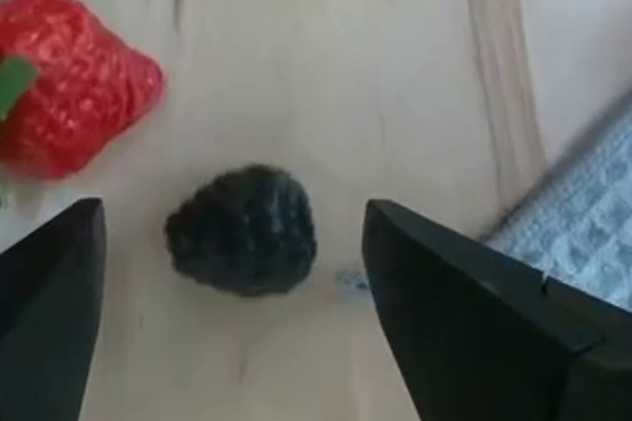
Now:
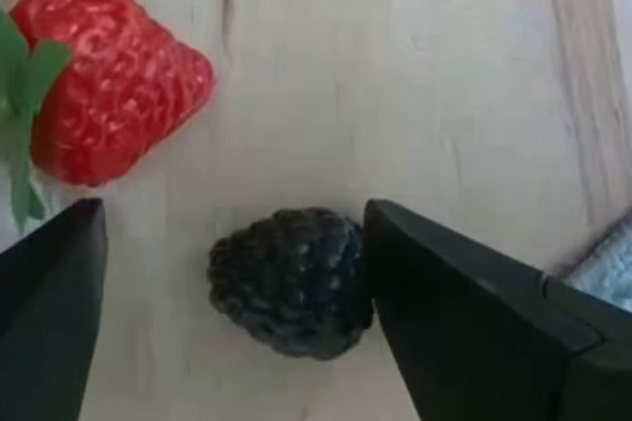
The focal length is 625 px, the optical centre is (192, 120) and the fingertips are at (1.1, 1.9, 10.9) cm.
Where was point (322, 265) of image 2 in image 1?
[264, 212]
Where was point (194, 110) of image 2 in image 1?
[146, 109]
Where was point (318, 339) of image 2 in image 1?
[270, 276]
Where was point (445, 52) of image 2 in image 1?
[373, 40]
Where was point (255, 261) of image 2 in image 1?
[204, 222]
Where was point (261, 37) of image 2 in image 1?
[210, 23]
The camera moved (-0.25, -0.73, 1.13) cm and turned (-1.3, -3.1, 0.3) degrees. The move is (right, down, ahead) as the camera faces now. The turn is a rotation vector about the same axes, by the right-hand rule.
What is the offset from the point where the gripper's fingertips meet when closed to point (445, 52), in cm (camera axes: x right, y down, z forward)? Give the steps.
Same point in image 1: (373, 40)
Lens distortion: small
Without the rotation = (373, 40) rotated by (1.3, 3.1, -0.3) degrees = (410, 23)
Parallax in x = 410 − 445 = -35 px
Pixels from centre = 410 − 192 = 218 px
Depth = (focal length × move right − pixels from centre × move ahead) / parallax = (625 × (-0.25) − 218 × 1.13) / (-35) = (-156.25 − 246.34) / (-35) = -402.59 / (-35) = 11.5 cm
Right of the camera = (x − centre x) × depth / focal length = (445 − 192) × 11.5 / 625 = 4.7 cm
Down from the camera = (y − centre y) × depth / focal length = (52 − 120) × 11.5 / 625 = -1.3 cm
Offset = (right, down, depth) − fingertips = (4.7, -1.3, 11.5) − (1.1, 1.9, 10.9) = (3.6, -3.2, 0.6) cm
Between the fingers? no
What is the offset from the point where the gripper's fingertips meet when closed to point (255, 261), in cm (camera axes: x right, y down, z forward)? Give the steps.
Same point in image 1: (204, 222)
Lens distortion: small
Without the rotation = (204, 222) rotated by (1.3, 3.1, -0.3) degrees = (238, 208)
Parallax in y = 208 − 261 = -53 px
Pixels from centre = 208 − 120 = 88 px
Depth = (focal length × move down − pixels from centre × move ahead) / parallax = (625 × (-0.73) − 88 × 1.13) / (-53) = (-456.25 − 99.44) / (-53) = -555.69 / (-53) = 10.5 cm
Right of the camera = (x − centre x) × depth / focal length = (255 − 192) × 10.5 / 625 = 1.1 cm
Down from the camera = (y − centre y) × depth / focal length = (261 − 120) × 10.5 / 625 = 2.4 cm
Offset = (right, down, depth) − fingertips = (1.1, 2.4, 10.5) − (1.1, 1.9, 10.9) = (0.0, 0.5, -0.4) cm
Between the fingers? yes
